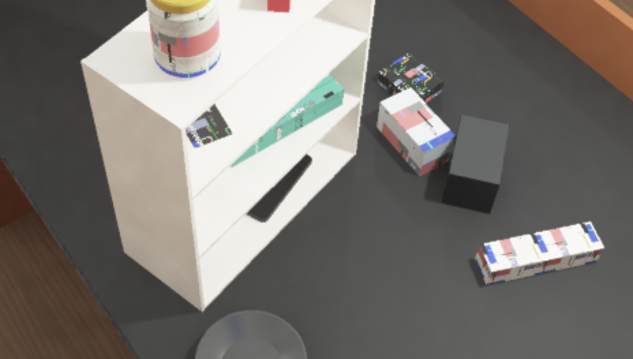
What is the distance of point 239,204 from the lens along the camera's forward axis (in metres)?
1.292

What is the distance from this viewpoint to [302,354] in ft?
4.245

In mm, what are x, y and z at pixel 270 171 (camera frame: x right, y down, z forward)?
(-65, -12, 1327)

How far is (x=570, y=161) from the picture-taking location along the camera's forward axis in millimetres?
1542

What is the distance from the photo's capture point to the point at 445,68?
1.653 metres

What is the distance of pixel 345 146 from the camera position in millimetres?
1525

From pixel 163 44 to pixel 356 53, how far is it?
0.403 m

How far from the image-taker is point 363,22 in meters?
1.295

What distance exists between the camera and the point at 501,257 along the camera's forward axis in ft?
4.526

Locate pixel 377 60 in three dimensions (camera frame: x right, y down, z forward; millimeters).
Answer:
(107, -210, 1658)

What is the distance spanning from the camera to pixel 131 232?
1328mm

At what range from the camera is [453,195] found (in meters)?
1.459

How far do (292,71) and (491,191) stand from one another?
1.242 ft

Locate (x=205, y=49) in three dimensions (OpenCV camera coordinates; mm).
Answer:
(-123, -143, 1029)
